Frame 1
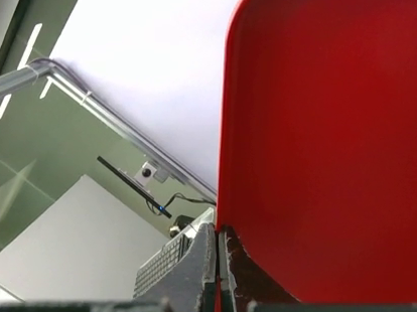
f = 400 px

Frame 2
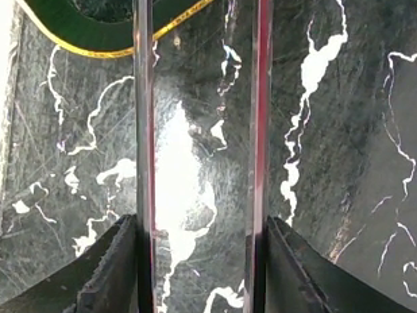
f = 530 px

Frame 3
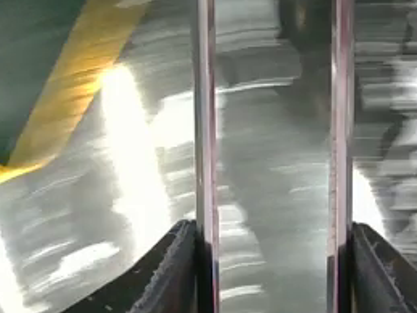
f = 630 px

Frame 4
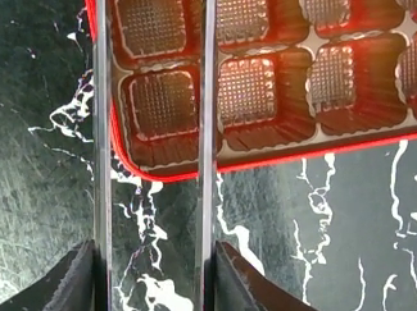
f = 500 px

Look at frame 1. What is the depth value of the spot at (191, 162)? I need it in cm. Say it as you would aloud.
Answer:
Ninety-four centimetres
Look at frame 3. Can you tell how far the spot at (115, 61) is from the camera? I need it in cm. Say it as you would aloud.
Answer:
Thirty-two centimetres
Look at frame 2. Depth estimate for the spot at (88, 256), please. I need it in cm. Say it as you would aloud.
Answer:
Eleven centimetres
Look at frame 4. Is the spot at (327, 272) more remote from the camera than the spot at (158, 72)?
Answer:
Yes
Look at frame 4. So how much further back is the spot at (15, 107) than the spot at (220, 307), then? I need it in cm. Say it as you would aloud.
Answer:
Thirteen centimetres
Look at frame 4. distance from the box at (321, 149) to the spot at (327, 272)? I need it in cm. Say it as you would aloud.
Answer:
Eleven centimetres
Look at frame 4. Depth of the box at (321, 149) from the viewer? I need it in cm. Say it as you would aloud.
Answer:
Twenty-three centimetres
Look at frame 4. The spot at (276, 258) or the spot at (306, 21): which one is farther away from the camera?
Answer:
The spot at (276, 258)
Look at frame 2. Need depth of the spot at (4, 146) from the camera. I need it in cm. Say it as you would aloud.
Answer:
Twenty-four centimetres
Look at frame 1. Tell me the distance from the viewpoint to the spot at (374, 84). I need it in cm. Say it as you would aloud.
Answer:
Sixteen centimetres
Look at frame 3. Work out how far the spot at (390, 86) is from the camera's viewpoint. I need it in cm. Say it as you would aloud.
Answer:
Twenty-nine centimetres
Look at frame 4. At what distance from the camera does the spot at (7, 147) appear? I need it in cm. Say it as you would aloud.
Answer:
Twenty-six centimetres
